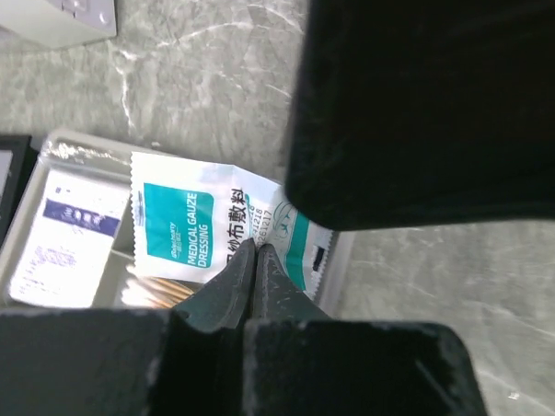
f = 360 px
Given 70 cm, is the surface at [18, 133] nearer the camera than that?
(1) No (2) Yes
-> 2
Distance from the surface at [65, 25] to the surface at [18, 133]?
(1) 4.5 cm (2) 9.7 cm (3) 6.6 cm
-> 2
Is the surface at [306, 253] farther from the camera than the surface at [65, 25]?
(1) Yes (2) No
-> 2
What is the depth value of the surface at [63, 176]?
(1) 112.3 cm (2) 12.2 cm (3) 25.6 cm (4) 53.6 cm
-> 3
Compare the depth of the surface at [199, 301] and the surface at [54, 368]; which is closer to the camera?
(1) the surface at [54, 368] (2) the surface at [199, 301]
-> 1
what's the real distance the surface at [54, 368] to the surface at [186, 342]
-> 1.4 cm
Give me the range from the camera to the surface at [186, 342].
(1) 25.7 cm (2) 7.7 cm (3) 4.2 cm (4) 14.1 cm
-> 3
